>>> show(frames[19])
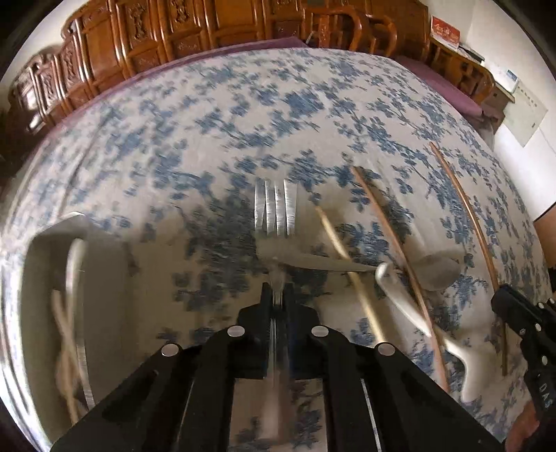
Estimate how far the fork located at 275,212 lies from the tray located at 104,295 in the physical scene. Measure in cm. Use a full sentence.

The vector from the tray located at 104,295 to the fork located at 275,212 has a length of 14 cm.

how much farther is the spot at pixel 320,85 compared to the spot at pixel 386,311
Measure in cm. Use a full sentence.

The extra depth of the spot at pixel 320,85 over the spot at pixel 386,311 is 13 cm.

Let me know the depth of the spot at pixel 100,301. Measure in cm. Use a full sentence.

Relative to the camera, the spot at pixel 100,301 sits at a depth of 9 cm.

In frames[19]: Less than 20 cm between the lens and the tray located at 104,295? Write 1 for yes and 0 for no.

1

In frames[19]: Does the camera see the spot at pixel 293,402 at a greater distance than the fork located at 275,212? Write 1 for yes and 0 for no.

0

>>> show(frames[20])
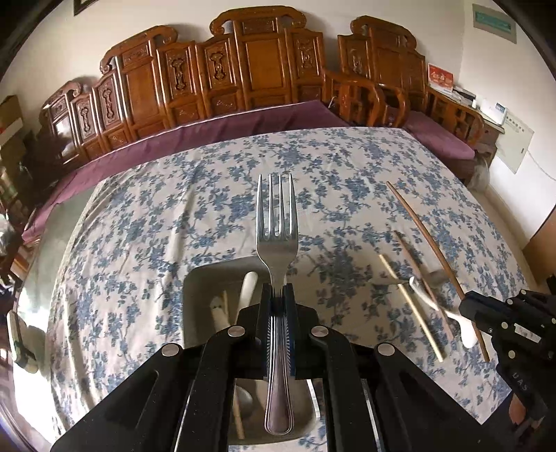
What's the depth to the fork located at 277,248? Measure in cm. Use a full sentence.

In camera coordinates, the fork located at 277,248 has a depth of 14 cm.

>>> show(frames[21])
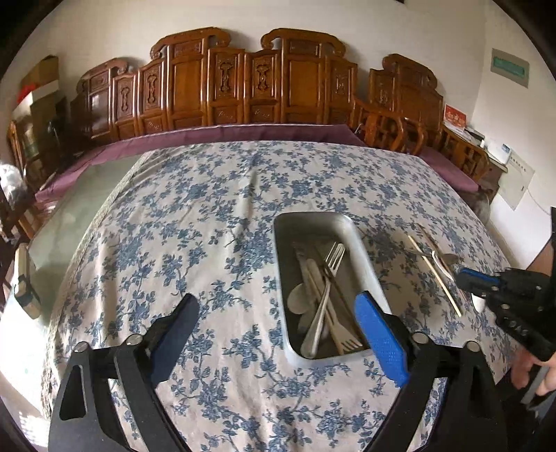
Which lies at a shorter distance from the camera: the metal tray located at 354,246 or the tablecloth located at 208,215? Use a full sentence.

From the camera's viewpoint, the closer of the metal tray located at 354,246 and the tablecloth located at 208,215 is the metal tray.

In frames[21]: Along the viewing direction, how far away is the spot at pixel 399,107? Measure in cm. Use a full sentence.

The photo places the spot at pixel 399,107 at a depth of 112 cm.

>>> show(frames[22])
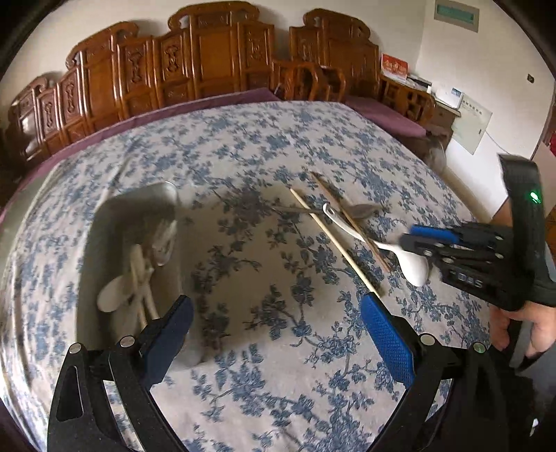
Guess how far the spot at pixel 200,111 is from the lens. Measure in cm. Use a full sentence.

The spot at pixel 200,111 lies at roughly 53 cm from the camera.

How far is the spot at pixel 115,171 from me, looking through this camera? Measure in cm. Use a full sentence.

The range from the camera to the spot at pixel 115,171 is 34 cm.

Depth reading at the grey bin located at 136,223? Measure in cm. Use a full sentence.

The depth of the grey bin located at 136,223 is 25 cm.

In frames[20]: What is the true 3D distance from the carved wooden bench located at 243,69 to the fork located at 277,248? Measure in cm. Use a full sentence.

The direct distance between the carved wooden bench located at 243,69 and the fork located at 277,248 works out to 118 cm.

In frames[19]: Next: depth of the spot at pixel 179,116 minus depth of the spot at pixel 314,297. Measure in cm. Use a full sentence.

Measured from the camera, the spot at pixel 179,116 sits behind the spot at pixel 314,297 by 9 cm.

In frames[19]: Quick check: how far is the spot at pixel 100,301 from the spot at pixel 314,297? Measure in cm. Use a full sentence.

distance from the spot at pixel 100,301 to the spot at pixel 314,297 is roughly 14 cm

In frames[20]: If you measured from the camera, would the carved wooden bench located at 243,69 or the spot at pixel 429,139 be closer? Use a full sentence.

For the carved wooden bench located at 243,69 versus the spot at pixel 429,139, closer to the camera is the spot at pixel 429,139.

